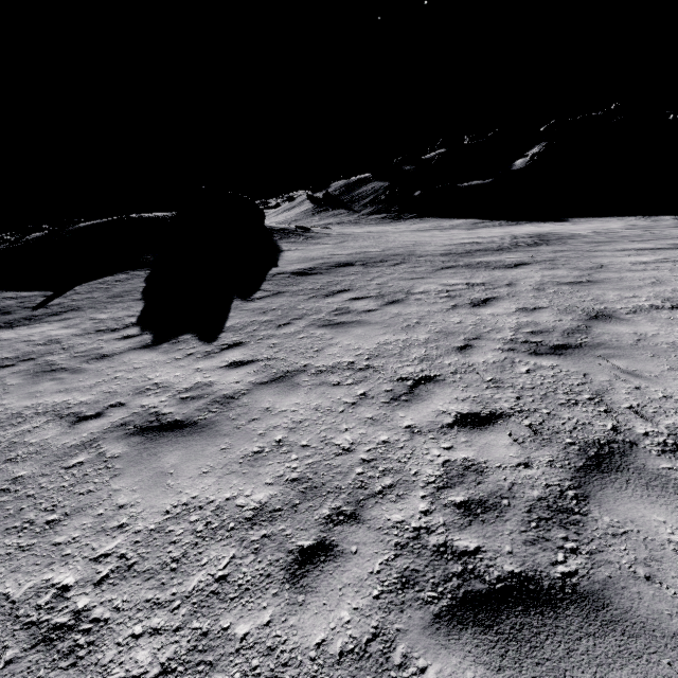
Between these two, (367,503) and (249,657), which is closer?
(249,657)

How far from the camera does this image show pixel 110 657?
2.14m

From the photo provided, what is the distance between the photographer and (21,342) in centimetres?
866

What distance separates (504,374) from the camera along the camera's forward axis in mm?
4719

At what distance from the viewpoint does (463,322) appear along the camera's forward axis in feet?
22.0

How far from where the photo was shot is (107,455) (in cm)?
405

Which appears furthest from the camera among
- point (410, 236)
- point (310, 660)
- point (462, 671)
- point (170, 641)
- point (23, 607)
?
point (410, 236)

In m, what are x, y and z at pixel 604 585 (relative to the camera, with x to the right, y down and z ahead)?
(1.71, 1.58, 2.18)

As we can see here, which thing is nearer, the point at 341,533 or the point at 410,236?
the point at 341,533

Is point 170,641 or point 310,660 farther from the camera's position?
point 170,641

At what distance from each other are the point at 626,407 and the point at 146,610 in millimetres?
4811

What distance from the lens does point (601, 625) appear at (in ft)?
6.53

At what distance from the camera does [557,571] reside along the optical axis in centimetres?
229

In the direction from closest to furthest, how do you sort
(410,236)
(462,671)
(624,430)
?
1. (462,671)
2. (624,430)
3. (410,236)

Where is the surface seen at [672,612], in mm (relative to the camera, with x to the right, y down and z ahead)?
(1969, 1619, 2004)

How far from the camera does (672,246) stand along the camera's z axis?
40.3ft

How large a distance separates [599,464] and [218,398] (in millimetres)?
4567

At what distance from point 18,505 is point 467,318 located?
7114 millimetres

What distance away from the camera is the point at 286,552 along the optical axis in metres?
2.65

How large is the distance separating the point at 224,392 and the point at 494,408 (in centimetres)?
378

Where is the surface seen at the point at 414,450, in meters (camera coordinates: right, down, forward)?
(0.79, 1.16, 3.53)

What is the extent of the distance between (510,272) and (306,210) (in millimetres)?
73046

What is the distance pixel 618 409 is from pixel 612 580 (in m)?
2.18
